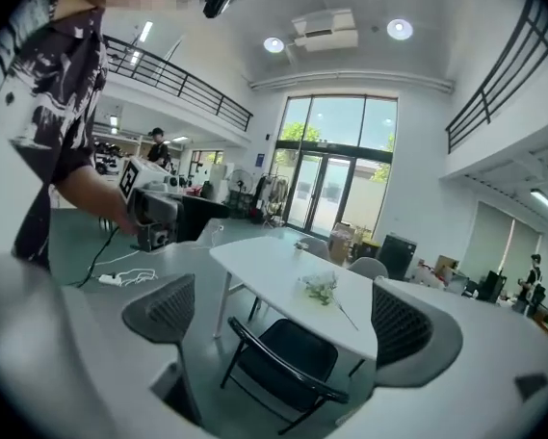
1. Need the camera-distance difference: point (x=247, y=191) minus the spot at (x=285, y=277). (in m) Format: JSON
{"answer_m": 4.08}
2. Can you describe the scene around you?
I'm in a bright, high-ceilinged indoor workspace with white walls and railed upper levels on both sides. Chairs stand around a white table in the middle, and tall glass doors let in daylight at the back. A person in a patterned shirt is close by on the left, and other people are further back among equipment.
3. What's farther from the viewpoint: point (x=310, y=131) or point (x=270, y=154)? Format: JSON
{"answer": "point (x=270, y=154)"}
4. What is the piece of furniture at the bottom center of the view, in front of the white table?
A black chair
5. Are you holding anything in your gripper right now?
No, my gripper is open and there is nothing between its fingers.
